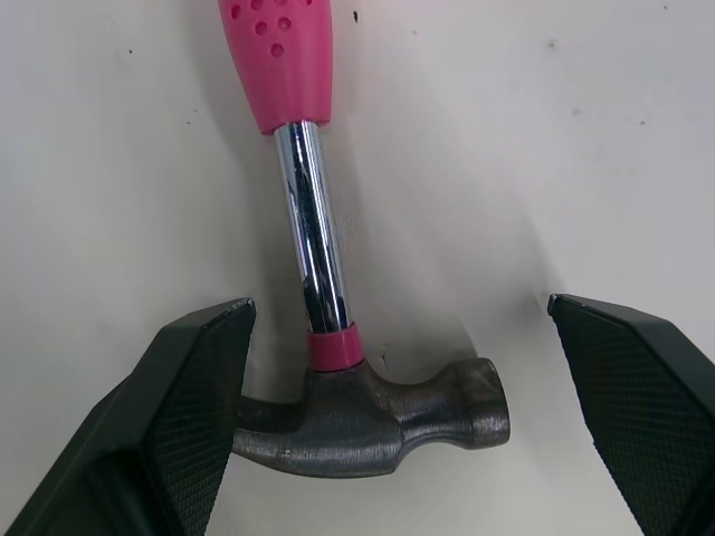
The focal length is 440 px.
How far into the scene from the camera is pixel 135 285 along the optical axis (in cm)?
10.0

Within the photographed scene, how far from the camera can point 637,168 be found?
0.103 m

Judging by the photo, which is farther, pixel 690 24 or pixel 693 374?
pixel 690 24

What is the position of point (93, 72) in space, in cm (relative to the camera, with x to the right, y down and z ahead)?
(-5.8, -4.3, 9.5)

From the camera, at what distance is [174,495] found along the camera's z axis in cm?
6.2

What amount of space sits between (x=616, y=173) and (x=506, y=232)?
0.030 meters

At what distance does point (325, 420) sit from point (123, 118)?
0.259ft

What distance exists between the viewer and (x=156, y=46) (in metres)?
0.095

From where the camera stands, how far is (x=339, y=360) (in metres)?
0.092

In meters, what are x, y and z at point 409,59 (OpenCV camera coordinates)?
(0.011, -0.046, 0.096)

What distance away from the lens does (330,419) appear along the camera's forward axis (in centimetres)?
9.0

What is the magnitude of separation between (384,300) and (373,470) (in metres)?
0.037

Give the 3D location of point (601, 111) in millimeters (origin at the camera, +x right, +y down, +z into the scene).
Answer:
(57, -37, 101)

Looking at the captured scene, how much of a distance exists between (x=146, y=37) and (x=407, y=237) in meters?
0.072

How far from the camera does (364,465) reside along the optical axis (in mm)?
90

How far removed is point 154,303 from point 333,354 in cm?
4.4

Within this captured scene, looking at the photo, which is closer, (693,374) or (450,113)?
(693,374)

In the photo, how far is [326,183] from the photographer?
9.6cm

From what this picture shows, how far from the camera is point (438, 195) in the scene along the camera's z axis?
0.328 feet

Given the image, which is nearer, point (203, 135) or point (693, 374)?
point (693, 374)
